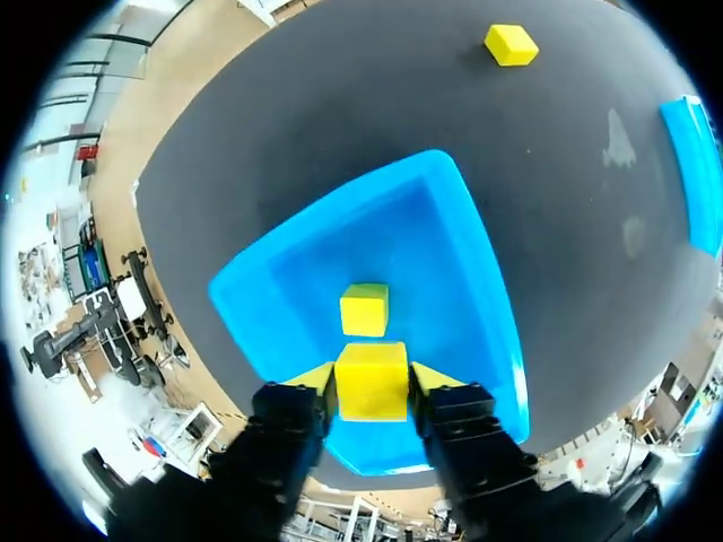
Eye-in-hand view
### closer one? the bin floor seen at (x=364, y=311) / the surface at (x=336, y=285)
bin floor seen at (x=364, y=311)

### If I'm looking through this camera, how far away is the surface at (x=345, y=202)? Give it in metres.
0.107

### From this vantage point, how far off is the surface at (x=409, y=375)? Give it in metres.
0.114

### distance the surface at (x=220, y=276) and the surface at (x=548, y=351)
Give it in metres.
0.289

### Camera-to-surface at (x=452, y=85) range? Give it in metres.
0.132

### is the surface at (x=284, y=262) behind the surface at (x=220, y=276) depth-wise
yes

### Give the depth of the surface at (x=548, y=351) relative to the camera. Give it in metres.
0.181

